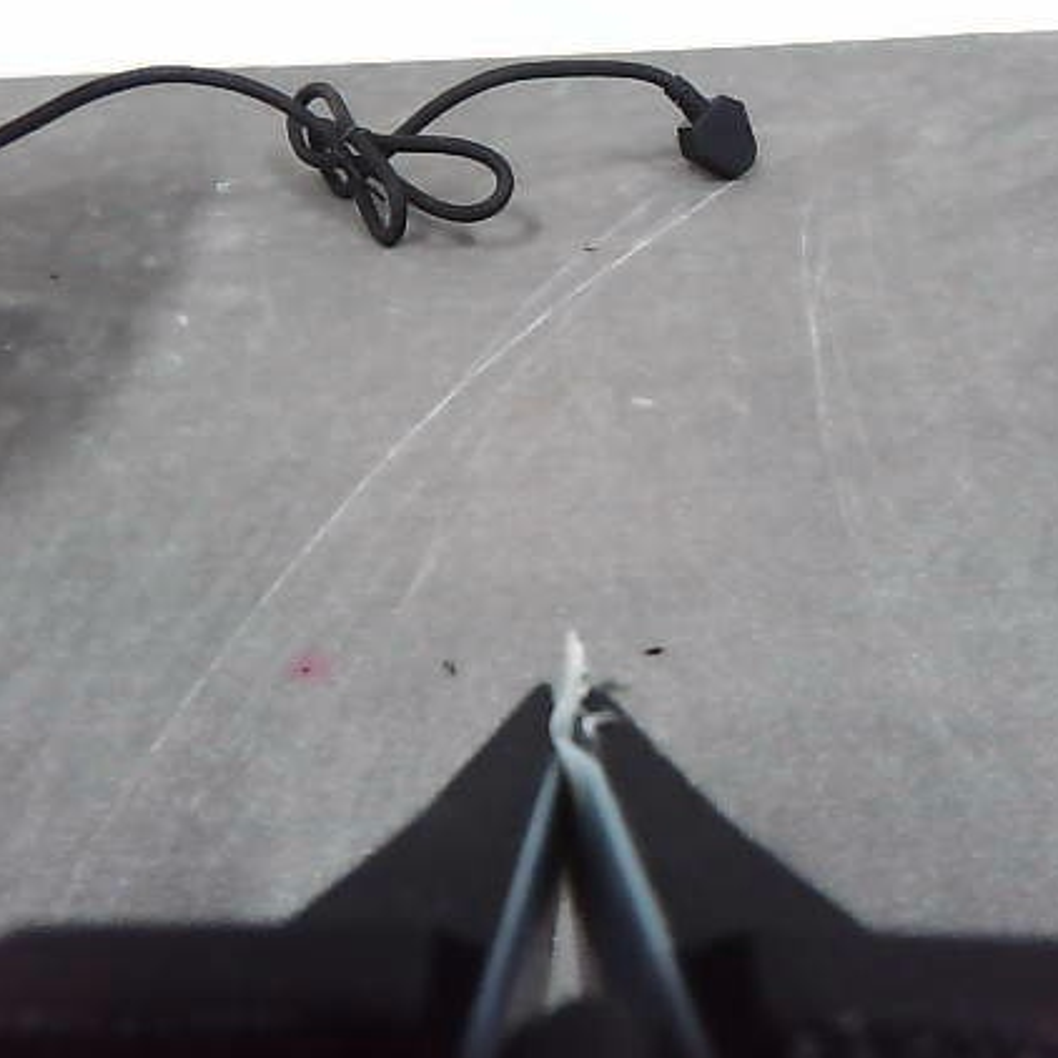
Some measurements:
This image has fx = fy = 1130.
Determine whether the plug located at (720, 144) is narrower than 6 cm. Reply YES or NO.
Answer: YES.
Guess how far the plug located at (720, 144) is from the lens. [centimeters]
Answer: 53.5 cm.
